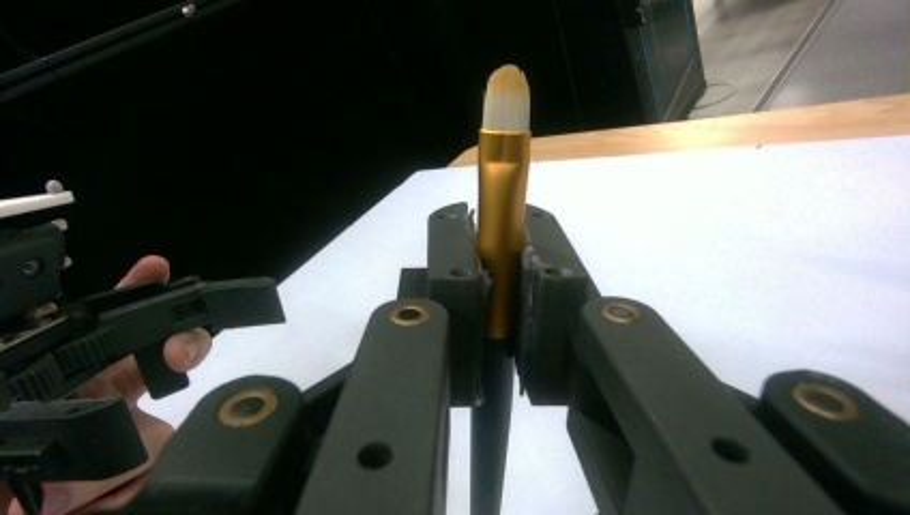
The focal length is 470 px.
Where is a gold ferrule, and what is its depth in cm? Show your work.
Position in the image: (503, 149)
Endpoints: (500, 338), (504, 132)
Apparent span = sqrt((504 - 500)^2 + (338 - 132)^2) = 206 px
Physical span ≈ 4.3 cm
Depth = focal length * physical span / apparent span = 470 * 4.3 / 206 = 9.8 cm
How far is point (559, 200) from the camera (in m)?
0.402
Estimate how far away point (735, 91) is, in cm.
195.6
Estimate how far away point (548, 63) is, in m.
1.322
